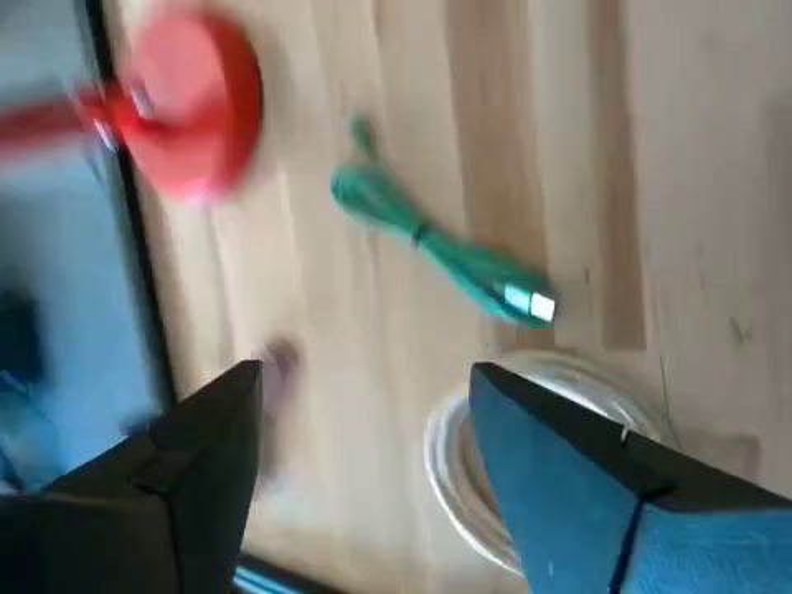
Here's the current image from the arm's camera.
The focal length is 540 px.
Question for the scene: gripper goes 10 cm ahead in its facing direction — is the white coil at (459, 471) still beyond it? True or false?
True
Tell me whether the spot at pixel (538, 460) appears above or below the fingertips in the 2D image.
Below
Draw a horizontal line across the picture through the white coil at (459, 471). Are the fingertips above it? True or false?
True
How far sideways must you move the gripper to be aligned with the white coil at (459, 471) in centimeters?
8.2 cm right
